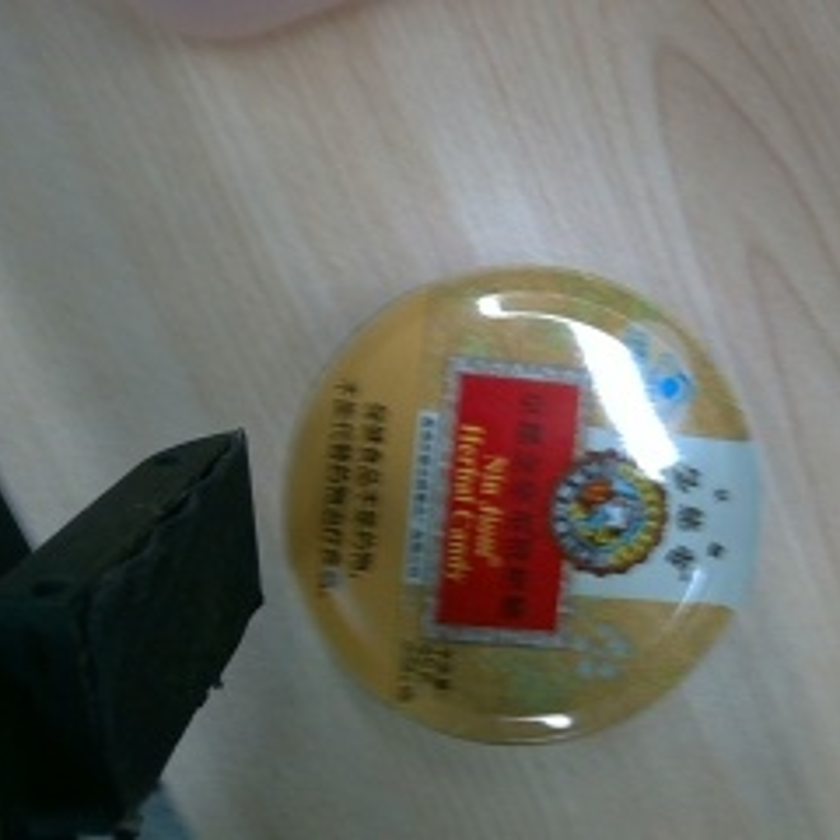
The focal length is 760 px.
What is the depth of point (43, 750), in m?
0.062
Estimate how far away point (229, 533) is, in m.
0.086
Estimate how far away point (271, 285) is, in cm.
12.8
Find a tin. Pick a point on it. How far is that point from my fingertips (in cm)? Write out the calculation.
Where the fingertips would meet: pixel (562, 478), depth ≈ 11.2 cm
Tin: pixel (526, 505), depth ≈ 11.0 cm
Forward = object depth − fingertip depth = 11.0 − 11.2 = -0.2 cm
Right of the fingertips ≈ -0.5 cm
Down from the fingertips ≈ 0.4 cm
Distance = √(forward² + right² + down²) = √((-0.2)² + (-0.5)² + 0.4²) = 0.7 cm
